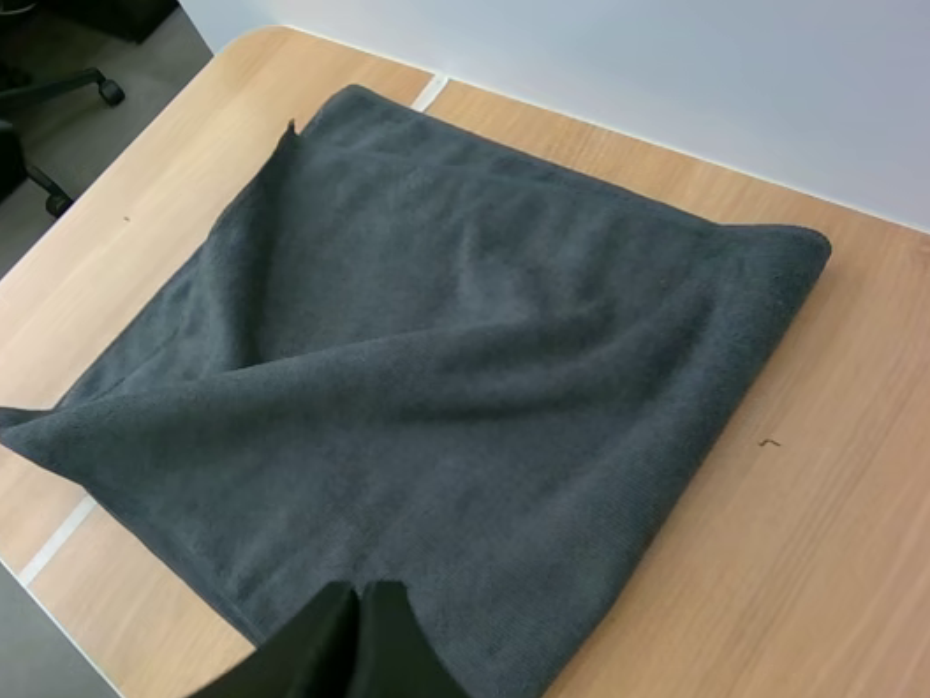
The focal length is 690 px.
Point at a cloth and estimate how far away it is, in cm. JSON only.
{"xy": [444, 365], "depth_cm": 37.7}
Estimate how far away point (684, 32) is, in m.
0.348
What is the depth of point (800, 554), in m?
0.313
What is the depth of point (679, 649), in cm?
30.9
